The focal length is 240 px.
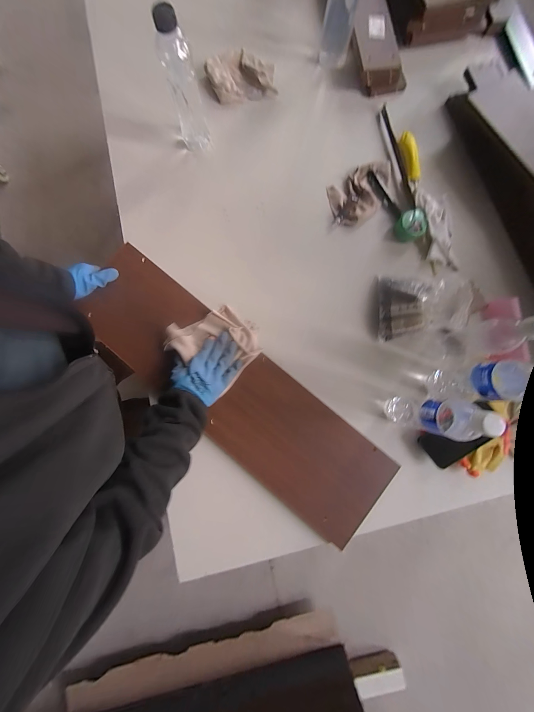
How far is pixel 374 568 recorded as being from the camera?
1356 millimetres

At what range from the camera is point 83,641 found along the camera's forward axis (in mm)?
232

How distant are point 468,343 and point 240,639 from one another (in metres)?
1.634

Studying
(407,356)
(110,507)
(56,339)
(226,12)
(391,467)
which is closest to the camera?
(56,339)

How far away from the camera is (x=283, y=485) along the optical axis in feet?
1.662

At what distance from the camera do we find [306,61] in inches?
26.64

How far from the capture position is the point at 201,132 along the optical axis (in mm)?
610

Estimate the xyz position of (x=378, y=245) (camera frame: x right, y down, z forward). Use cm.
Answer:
(27.5, -27.3, 60.0)

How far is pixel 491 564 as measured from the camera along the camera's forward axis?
4.095 feet

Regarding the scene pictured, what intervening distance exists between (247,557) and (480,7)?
1.485 m

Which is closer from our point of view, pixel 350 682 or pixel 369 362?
pixel 369 362

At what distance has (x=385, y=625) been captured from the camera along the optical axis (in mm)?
1218

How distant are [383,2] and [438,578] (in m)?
2.323

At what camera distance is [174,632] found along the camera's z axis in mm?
1186

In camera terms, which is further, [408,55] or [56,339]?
[408,55]

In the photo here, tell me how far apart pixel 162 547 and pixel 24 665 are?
1572mm

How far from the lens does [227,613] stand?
120.8cm

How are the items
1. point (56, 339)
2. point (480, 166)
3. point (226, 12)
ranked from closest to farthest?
point (56, 339) < point (480, 166) < point (226, 12)

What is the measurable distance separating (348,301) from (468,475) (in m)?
0.467

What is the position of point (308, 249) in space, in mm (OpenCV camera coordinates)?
(107, -276, 630)

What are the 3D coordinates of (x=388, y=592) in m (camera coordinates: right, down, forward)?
(0.650, 1.266, 1.299)

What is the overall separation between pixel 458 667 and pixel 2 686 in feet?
6.129

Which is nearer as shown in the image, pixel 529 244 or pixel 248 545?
pixel 248 545
